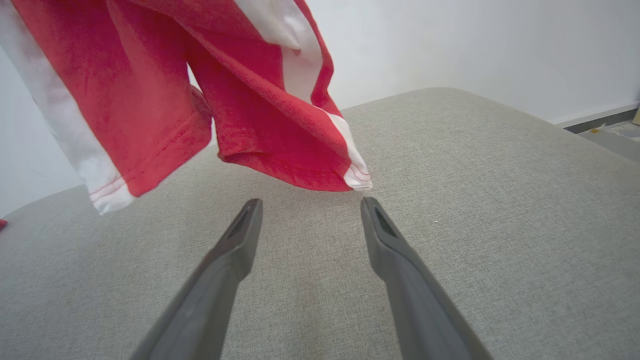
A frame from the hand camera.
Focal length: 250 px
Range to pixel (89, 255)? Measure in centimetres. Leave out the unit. 26.9
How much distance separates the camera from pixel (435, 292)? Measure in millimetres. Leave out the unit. 66
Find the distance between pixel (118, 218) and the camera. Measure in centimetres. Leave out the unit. 31.1
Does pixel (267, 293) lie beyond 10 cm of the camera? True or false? True.
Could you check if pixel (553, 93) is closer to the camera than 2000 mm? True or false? True.
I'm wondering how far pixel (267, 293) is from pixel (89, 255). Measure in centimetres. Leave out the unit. 23.6
